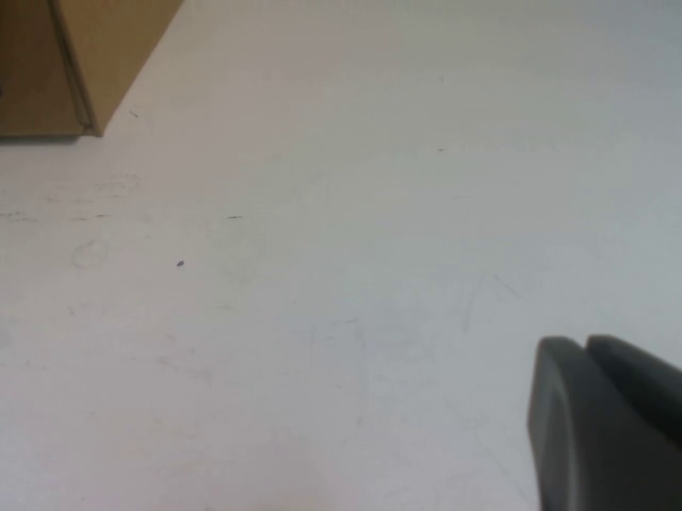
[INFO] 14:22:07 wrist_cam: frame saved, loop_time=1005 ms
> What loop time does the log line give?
1005 ms
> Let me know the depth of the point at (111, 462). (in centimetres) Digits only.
25.6
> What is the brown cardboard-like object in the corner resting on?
The scuffed white surface
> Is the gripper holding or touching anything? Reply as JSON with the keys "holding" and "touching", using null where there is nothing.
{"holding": null, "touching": null}
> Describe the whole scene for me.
A pale, mostly empty surface with scuffs and small dark marks fills most of the view. Part of a brown, cardboard-like box shows in the top left corner. Dark gripper fingers, slightly blurred, reach in from the bottom right.
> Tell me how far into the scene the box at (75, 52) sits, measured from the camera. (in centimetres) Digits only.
41.3
